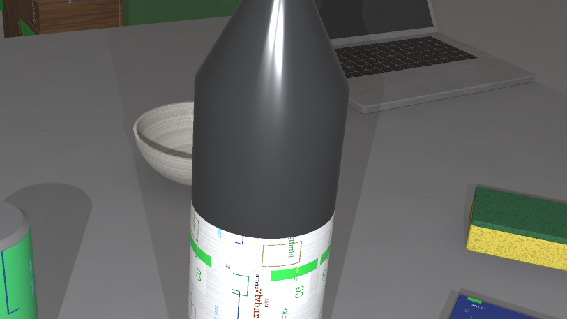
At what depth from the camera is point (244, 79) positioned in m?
0.398

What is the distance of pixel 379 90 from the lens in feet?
3.443

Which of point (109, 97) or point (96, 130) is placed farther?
point (109, 97)

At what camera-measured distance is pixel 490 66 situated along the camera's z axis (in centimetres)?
117.8

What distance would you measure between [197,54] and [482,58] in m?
0.449

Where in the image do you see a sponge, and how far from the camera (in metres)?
(531, 230), 0.700 metres

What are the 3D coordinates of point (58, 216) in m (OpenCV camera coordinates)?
(-0.212, 0.053, 0.723)

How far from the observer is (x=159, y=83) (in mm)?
1041

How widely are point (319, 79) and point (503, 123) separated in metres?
0.663

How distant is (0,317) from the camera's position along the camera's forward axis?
1.582 ft

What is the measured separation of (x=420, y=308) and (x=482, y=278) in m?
0.080

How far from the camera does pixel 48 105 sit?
3.107ft

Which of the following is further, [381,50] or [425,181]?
[381,50]

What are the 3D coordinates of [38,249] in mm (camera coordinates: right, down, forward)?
(-214, 79, 672)

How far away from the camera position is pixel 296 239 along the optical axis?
1.429 feet

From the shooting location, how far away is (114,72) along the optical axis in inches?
41.86

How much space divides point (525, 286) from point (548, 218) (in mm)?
81

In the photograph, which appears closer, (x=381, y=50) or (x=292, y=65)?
(x=292, y=65)
